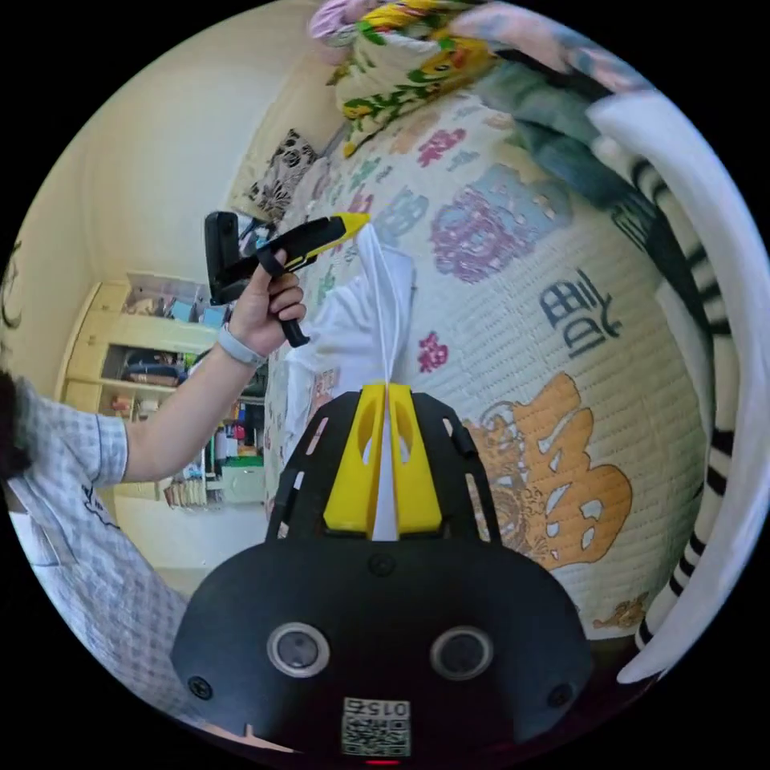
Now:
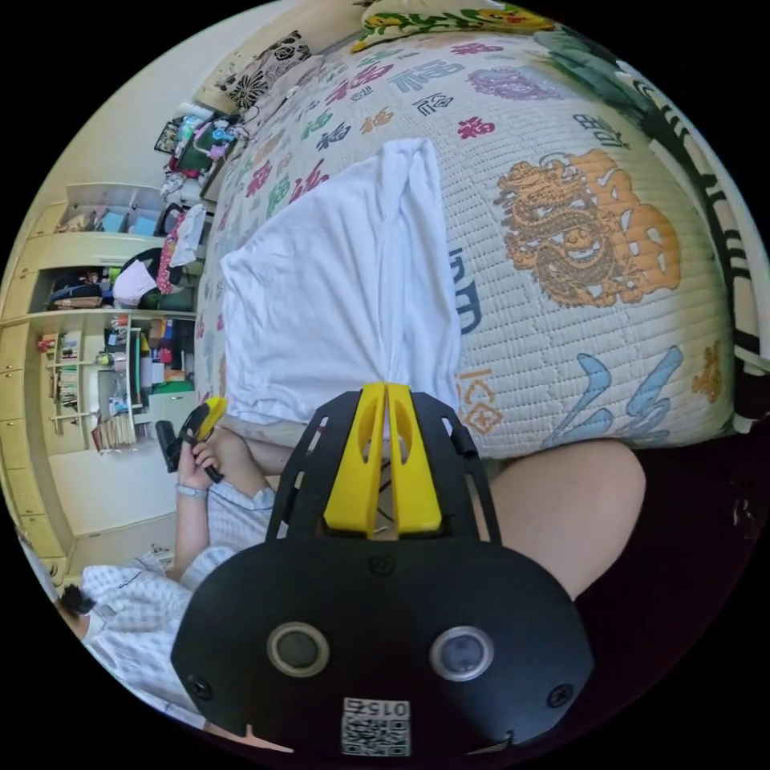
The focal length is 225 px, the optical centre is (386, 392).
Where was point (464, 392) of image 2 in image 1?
hidden
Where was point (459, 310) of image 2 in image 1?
hidden
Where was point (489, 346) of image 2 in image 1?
hidden
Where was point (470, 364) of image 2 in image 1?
hidden
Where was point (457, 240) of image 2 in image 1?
hidden
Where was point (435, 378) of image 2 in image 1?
hidden
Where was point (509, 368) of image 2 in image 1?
hidden
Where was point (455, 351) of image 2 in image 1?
hidden
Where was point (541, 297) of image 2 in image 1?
hidden
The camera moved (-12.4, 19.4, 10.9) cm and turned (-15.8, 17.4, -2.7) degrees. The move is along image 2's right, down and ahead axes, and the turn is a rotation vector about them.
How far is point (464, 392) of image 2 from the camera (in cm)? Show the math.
In image 1: hidden, so can't triangulate
Depth by eye ≈ 19.5 cm
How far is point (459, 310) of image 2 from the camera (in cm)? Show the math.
In image 1: hidden, so can't triangulate
Depth by eye ≈ 18.9 cm
